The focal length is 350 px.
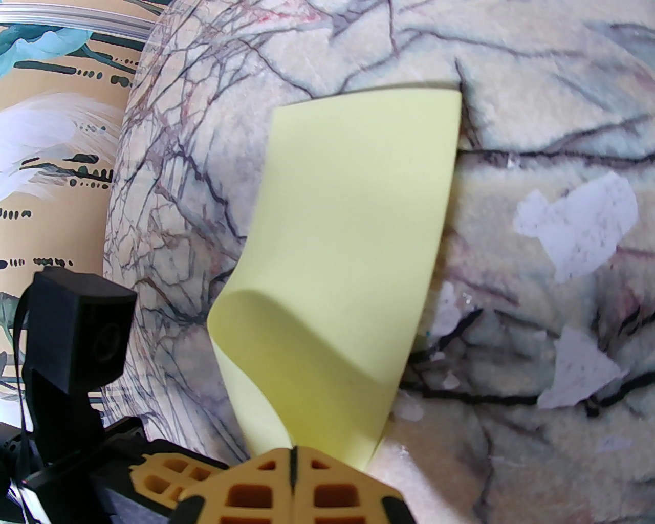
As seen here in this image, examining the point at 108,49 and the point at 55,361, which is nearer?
the point at 55,361

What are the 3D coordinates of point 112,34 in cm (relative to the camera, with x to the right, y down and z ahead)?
(-36.8, -46.2, 48.3)

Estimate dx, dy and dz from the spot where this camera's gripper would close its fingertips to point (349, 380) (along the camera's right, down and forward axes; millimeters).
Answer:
(15, -11, 18)

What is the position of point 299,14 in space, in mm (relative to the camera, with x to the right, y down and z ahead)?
(2, -133, 144)

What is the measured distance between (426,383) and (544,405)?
3.8 cm

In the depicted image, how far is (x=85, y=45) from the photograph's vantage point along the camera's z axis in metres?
0.455

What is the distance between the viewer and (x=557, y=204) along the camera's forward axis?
64 mm

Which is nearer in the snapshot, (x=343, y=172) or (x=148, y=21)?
(x=343, y=172)

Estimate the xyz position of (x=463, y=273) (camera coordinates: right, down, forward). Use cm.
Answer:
(4.5, 0.2, 8.5)

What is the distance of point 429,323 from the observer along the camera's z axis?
9.2 cm

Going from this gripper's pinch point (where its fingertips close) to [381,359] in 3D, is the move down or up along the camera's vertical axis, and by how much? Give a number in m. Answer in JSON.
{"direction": "up", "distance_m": 0.020}

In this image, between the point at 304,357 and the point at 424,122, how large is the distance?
0.293 feet

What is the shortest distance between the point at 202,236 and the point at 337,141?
11.4 cm

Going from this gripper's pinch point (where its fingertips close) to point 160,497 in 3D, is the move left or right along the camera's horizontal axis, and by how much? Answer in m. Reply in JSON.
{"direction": "left", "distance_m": 0.052}

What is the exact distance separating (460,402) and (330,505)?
0.148 feet

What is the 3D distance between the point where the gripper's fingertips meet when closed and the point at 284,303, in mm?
57

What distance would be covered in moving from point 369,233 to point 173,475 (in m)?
0.120

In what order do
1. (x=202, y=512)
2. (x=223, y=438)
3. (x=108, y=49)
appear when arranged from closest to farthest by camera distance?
(x=202, y=512), (x=223, y=438), (x=108, y=49)

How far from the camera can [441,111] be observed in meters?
0.088

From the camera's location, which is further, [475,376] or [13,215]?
[13,215]

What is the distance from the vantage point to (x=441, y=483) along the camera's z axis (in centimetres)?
8.2

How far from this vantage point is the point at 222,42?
0.211 meters

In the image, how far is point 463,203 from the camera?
0.280 ft

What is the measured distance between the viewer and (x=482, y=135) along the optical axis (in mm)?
80

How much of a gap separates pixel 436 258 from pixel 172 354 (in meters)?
0.212

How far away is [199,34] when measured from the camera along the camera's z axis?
0.833 feet

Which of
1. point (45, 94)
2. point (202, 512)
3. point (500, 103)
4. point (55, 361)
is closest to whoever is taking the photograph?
point (202, 512)
